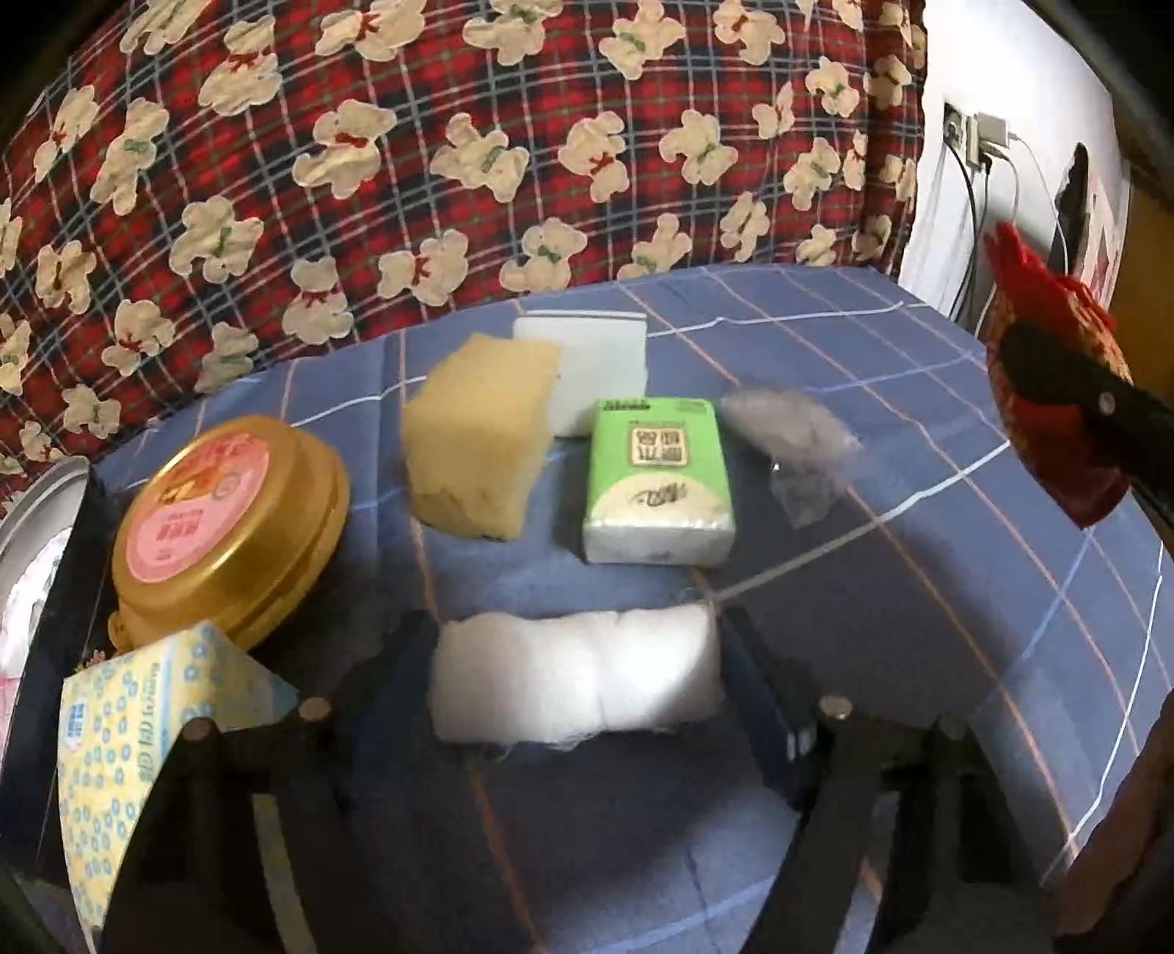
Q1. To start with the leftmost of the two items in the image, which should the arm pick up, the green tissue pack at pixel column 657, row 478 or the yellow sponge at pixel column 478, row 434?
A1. the yellow sponge

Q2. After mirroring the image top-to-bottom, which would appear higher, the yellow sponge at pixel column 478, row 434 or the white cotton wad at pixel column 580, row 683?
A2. the white cotton wad

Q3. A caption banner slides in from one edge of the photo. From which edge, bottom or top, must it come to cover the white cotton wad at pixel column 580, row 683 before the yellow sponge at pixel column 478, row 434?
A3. bottom

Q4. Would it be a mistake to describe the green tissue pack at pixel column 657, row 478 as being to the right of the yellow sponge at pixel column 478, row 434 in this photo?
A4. no

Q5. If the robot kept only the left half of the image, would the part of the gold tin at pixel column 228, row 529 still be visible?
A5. yes

